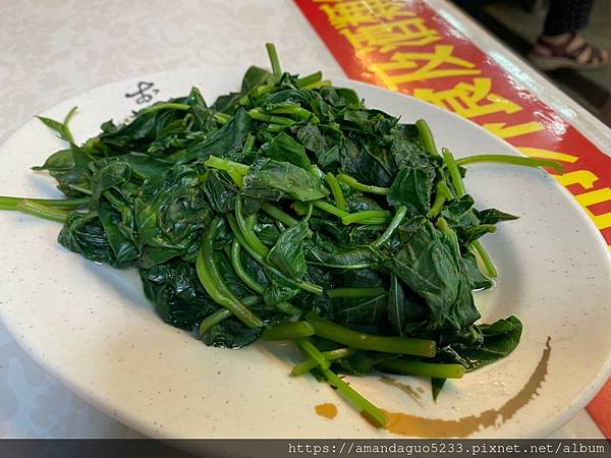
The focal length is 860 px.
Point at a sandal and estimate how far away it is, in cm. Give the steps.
Position in the image: (567, 54)
Endpoints: (529, 53), (608, 56)
Apparent size = sqrt((608 - 529)^2 + (56 - 53)^2) = 79 px
True size ≈ 22.0 cm
Distance = focal length * true size / apparent size = 860 * 22.0 / 79 = 239.5 cm
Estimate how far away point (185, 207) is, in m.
0.97
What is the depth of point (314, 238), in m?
0.96
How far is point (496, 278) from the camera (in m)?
1.04
